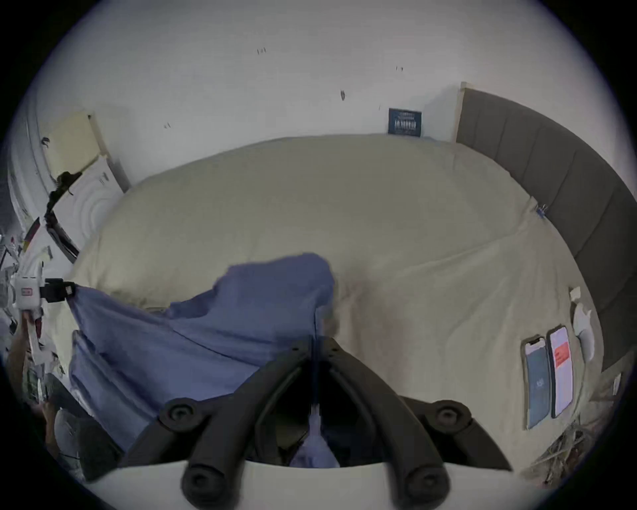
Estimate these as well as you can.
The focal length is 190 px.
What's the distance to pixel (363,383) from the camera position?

Estimated at 6.1 cm.

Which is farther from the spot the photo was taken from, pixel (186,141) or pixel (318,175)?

Farther: pixel (186,141)

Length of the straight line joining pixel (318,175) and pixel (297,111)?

Looks like 55.3 cm.

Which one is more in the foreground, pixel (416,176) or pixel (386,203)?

Should be pixel (386,203).

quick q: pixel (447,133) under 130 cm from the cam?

yes

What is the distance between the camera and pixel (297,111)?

Pixel (297,111) sits about 72.7 cm away.

